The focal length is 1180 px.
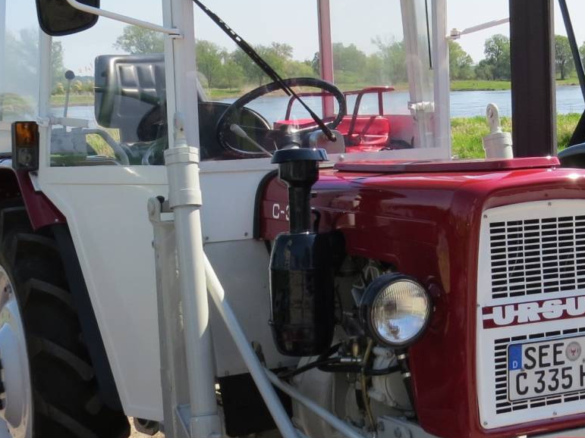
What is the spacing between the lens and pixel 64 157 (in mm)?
3961

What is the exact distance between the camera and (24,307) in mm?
3934

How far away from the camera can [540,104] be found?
3604mm

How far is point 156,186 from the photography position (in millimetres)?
3536

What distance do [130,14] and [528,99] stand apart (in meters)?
1.23

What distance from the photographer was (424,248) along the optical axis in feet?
9.21

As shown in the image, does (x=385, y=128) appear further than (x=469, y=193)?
Yes

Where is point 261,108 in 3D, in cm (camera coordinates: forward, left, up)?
(368, 9, 34)

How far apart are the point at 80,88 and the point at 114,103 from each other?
7.4 inches

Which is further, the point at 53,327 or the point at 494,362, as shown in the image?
the point at 53,327

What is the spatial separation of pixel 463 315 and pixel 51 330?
1687 mm

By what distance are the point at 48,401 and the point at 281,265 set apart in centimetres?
127

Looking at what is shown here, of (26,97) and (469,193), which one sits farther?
(26,97)

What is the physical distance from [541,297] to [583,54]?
3877 millimetres

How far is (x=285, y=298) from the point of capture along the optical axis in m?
2.98

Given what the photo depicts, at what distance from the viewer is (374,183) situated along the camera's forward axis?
3.03 meters

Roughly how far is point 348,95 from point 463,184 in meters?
1.22

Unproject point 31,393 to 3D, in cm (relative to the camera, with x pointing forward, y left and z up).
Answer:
(395, 85, -57)

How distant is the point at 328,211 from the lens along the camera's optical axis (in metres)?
3.22

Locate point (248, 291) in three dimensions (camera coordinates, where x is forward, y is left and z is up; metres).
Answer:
(3.58, 0.13, -0.22)

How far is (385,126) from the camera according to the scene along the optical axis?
392cm
